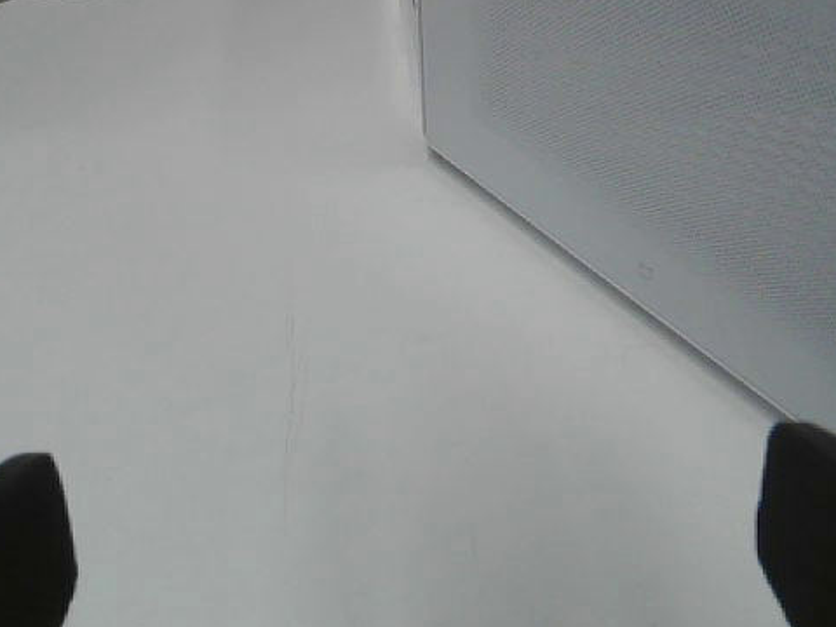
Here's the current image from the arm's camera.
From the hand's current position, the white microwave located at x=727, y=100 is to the right.
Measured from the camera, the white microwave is 34.0 centimeters away.
